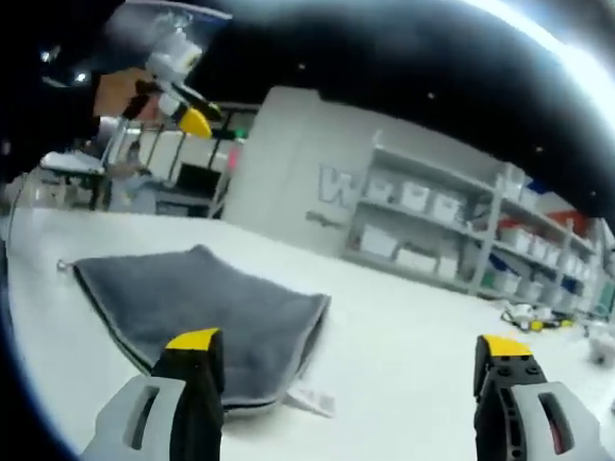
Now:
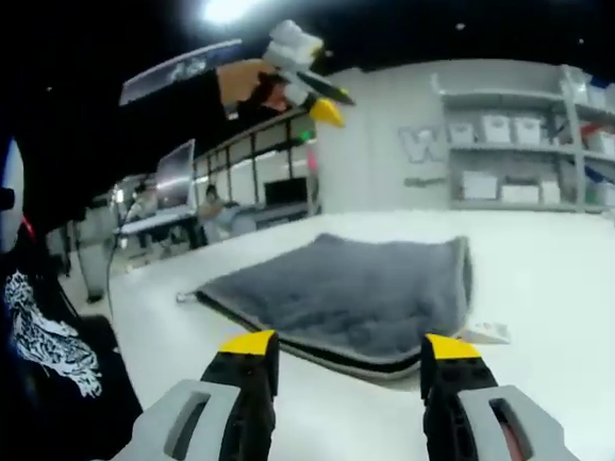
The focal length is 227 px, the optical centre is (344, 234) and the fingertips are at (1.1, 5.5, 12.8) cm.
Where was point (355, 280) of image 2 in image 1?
[208, 308]
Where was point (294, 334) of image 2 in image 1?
[138, 346]
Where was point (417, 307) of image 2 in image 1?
[247, 357]
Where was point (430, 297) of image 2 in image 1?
[263, 350]
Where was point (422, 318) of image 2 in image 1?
[247, 371]
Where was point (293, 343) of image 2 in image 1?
[136, 355]
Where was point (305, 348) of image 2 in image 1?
[145, 365]
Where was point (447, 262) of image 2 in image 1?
[299, 317]
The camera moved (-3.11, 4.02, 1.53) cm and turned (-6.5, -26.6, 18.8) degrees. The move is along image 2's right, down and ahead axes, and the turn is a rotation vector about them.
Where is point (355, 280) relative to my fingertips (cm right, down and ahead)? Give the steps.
Same point in image 1: (208, 308)
Lens distortion: too large to triangulate
Estimated depth ≈ 30.2 cm
Right of the camera ≈ 1.6 cm
Down from the camera ≈ 6.3 cm
From the fingertips = (right, down, depth) - fingertips = (1.6, 6.3, 30.2) - (1.1, 5.5, 12.8) = (0.5, 0.8, 17.4) cm
Is that point where the fingertips would close? no
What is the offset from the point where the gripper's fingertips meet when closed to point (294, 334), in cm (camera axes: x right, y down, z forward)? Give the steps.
Same point in image 1: (138, 346)
Lens distortion: too large to triangulate
Estimated depth ≈ 18.4 cm
Right of the camera ≈ -4.4 cm
Down from the camera ≈ 9.0 cm
From the fingertips = (right, down, depth) - fingertips = (-4.4, 9.0, 18.4) - (1.1, 5.5, 12.8) = (-5.5, 3.5, 5.6) cm
Is that point where the fingertips would close? no
